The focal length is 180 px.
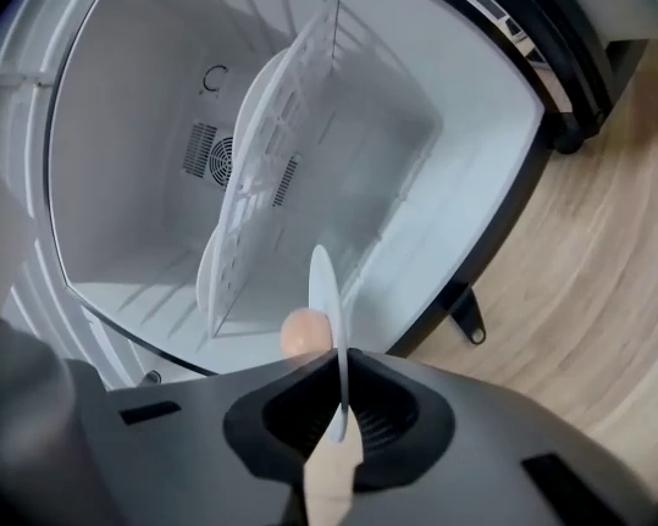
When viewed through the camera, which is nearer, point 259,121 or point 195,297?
point 259,121

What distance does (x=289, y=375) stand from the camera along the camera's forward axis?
0.07m

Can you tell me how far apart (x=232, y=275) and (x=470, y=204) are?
0.26m

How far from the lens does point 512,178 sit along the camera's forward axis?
0.09 meters

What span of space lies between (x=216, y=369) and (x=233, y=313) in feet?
0.29

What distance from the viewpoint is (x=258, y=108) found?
103mm

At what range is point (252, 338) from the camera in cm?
23.6

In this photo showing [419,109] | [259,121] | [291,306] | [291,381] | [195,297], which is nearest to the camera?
[291,381]

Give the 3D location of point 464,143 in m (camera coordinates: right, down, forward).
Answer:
(0.134, -0.121, 0.136)

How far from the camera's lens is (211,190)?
0.940 feet

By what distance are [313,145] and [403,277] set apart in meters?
0.24

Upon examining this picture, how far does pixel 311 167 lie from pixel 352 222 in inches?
4.56

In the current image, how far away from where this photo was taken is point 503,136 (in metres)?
0.09

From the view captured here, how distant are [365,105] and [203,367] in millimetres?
407

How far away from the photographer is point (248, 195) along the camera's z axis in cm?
16.7

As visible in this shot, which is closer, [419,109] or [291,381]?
[291,381]

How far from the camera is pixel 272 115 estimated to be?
4.77 inches

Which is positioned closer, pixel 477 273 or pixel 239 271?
pixel 477 273

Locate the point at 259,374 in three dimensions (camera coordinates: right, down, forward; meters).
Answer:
(-0.032, 0.049, 0.074)

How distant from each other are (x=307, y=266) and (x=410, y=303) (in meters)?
0.24

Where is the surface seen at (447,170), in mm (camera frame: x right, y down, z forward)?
(121, -97, 156)

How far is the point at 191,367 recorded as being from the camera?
0.592ft

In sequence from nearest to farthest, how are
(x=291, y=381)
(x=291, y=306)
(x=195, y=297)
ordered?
(x=291, y=381) < (x=195, y=297) < (x=291, y=306)
